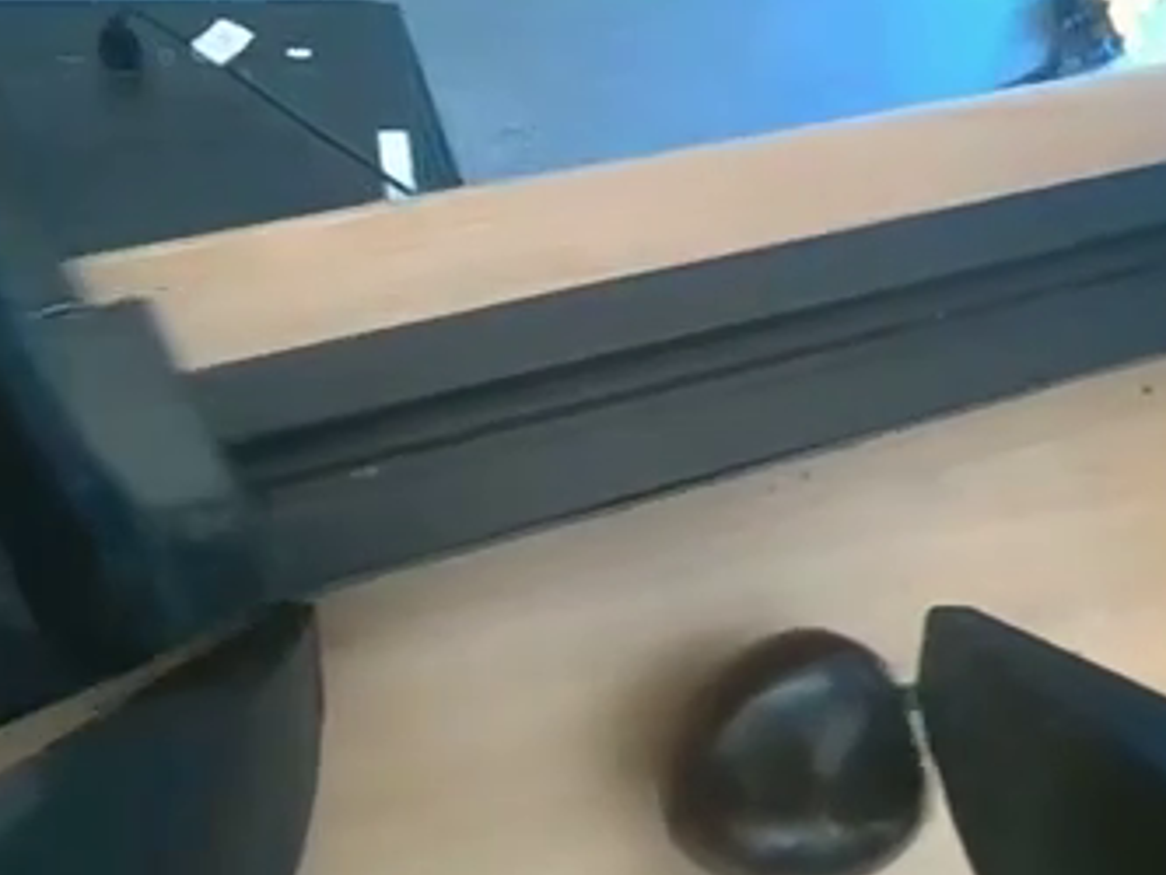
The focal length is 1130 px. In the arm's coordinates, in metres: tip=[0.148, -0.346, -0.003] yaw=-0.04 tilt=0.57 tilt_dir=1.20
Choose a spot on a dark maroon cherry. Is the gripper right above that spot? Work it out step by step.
Dark maroon cherry: pixel (800, 771)
Where the gripper would land: (625, 662)
Gap right in the picture: about 0.011 m
Gap up in the picture: about -0.011 m
Picture right, in the arm's axes = (cos(yaw), sin(yaw)) = (cos(-0.04), sin(-0.04)) = (0.999, -0.040)
Picture up, in the arm's axes = (-sin(yaw), cos(yaw)) = (0.040, 0.999)
Move = gap right * picture right + gap up * picture up = 0.011 * (0.999, -0.040) + (-0.011) * (0.040, 0.999) = (0.011, -0.011) m
New position = tip + move = (0.148, -0.346) + (0.011, -0.011) = (0.159, -0.357) m
Distance to move = sqrt(0.011^2 + (-0.011)^2) = 0.016 m
Lined up (within 0.02 m)? 0.016 < 0.02, so yes
